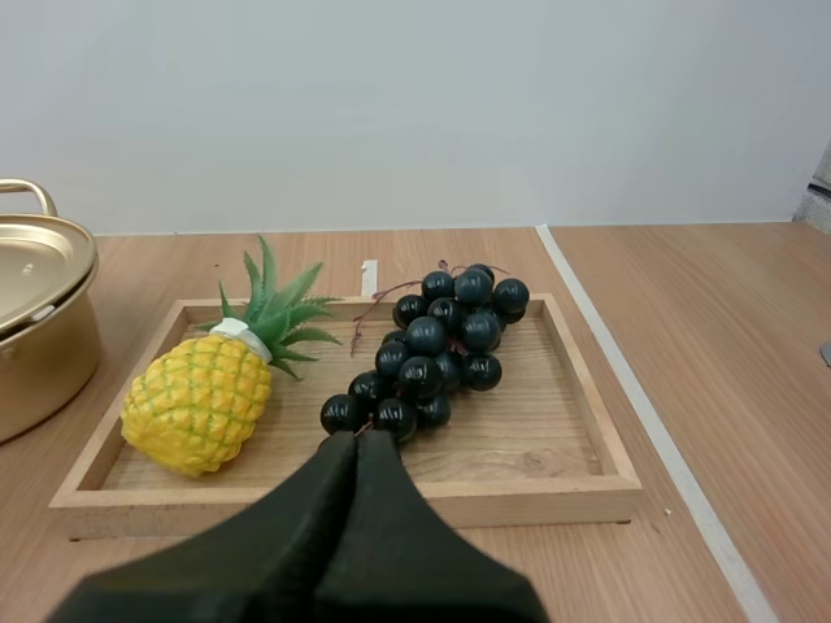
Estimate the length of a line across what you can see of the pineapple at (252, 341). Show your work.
Real size ≈ 13.7 cm
Edge pixels: (151, 457), (320, 265)
Size in the image = √((320 − 151)² + (457 − 265)²) = 256 px
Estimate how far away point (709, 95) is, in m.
0.430
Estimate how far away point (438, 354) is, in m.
0.264
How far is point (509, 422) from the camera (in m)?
0.276
